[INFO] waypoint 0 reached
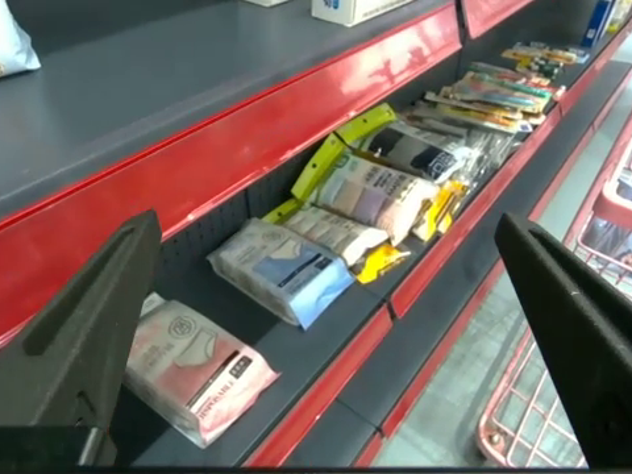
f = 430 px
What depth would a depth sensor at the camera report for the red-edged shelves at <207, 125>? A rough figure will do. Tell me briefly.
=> 21 cm.
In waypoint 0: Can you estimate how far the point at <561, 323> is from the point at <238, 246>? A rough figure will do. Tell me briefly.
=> approx 62 cm
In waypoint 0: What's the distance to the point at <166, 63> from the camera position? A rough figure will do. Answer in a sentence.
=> Its depth is about 25 cm.
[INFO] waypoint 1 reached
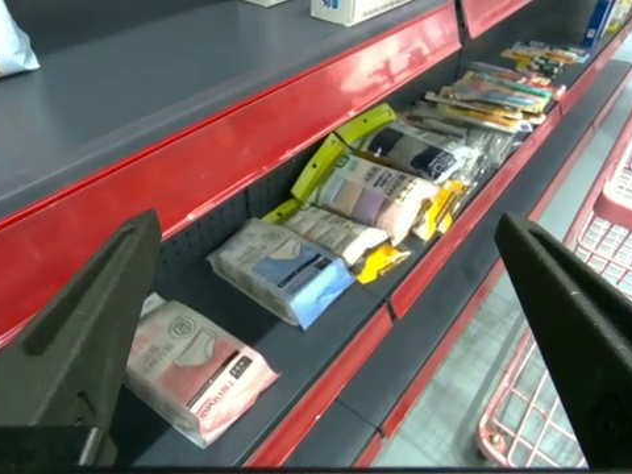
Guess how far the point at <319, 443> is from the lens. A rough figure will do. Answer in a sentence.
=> I'd say 87 cm.
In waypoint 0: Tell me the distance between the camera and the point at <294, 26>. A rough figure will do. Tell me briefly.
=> Roughly 30 cm from the viewpoint.
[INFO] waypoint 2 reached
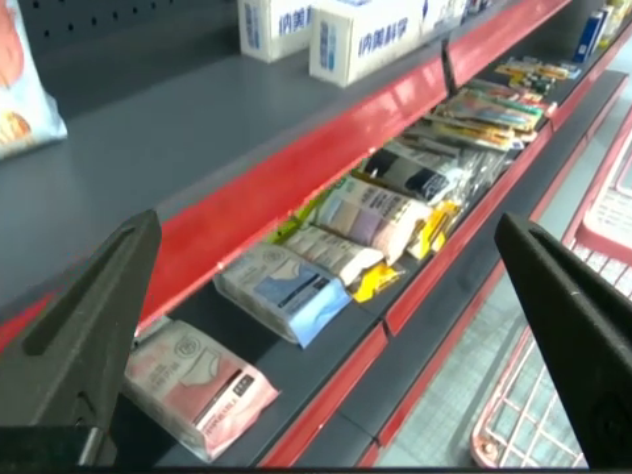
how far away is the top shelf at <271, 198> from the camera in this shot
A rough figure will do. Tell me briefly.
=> 27 cm, roughly.
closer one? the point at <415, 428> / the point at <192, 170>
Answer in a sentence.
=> The closer one is the point at <192, 170>.
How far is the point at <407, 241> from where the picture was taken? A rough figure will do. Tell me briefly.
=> 78 cm.
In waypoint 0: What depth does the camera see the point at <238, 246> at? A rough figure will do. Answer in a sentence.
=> The camera is 69 cm from the point at <238, 246>.
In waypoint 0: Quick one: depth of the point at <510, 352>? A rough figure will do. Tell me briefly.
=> 119 cm, roughly.
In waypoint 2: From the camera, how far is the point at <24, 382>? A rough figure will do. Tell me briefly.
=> About 7 cm from the camera.
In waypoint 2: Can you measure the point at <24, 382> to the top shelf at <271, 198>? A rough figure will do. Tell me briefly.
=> Best guess: 21 cm.
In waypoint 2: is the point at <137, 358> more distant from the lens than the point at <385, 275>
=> No
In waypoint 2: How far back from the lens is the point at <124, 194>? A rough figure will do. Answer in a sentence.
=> Its depth is about 23 cm.
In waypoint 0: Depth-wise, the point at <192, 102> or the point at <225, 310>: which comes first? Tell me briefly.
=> The point at <192, 102>, I think.
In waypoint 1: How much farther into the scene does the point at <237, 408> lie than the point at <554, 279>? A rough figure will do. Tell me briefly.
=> Approximately 41 cm.
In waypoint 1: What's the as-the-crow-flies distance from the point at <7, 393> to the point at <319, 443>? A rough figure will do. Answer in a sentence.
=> I get 89 cm.
